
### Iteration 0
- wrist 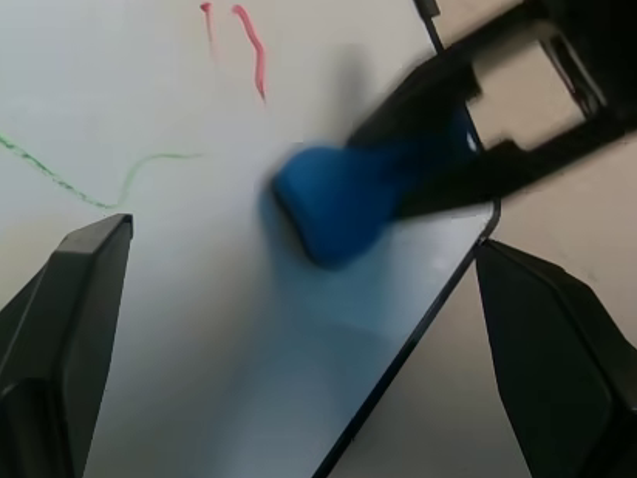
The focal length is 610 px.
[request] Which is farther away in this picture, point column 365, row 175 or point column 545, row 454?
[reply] Point column 365, row 175
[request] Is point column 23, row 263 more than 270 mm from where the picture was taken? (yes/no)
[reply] No
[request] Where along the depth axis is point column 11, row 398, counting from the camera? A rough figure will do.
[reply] 73 mm

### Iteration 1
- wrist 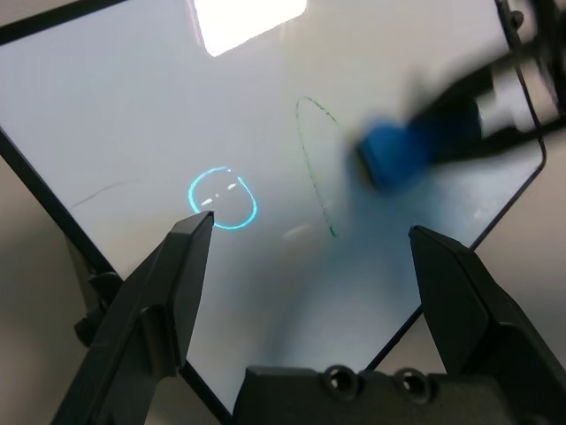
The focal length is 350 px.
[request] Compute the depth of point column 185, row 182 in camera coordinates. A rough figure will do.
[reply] 154 mm
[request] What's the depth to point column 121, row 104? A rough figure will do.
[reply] 145 mm

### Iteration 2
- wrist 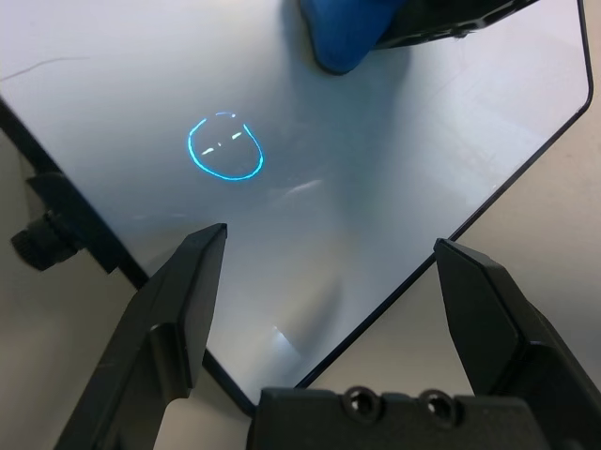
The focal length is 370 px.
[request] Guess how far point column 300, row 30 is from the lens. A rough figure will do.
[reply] 153 mm
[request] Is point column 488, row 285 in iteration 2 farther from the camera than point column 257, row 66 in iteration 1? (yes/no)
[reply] No
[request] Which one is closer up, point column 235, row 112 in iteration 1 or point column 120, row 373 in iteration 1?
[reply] Point column 120, row 373 in iteration 1
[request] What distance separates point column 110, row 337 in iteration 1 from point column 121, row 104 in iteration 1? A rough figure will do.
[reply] 108 mm
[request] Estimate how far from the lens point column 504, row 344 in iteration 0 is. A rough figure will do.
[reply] 116 mm
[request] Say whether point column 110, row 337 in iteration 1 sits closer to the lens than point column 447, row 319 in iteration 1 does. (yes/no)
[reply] Yes
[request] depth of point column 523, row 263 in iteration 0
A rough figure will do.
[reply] 111 mm
